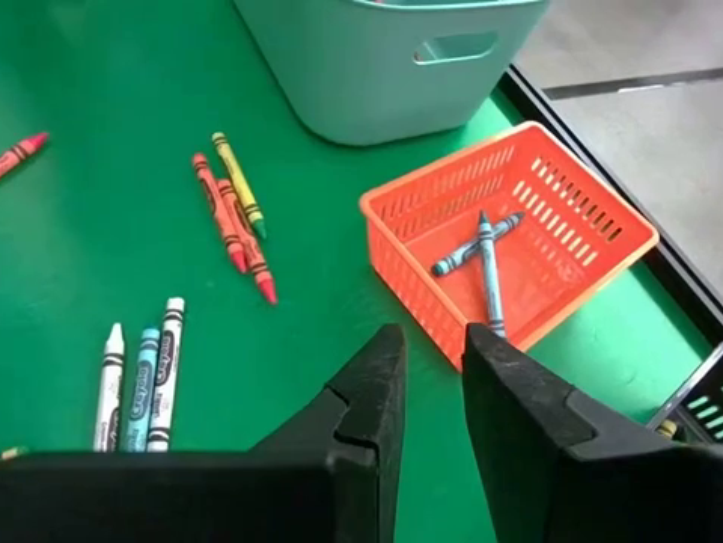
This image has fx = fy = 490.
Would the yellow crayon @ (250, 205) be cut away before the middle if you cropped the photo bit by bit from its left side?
Yes.
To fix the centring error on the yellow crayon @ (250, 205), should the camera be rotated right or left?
Left.
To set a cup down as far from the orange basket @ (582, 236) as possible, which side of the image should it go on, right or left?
Left.
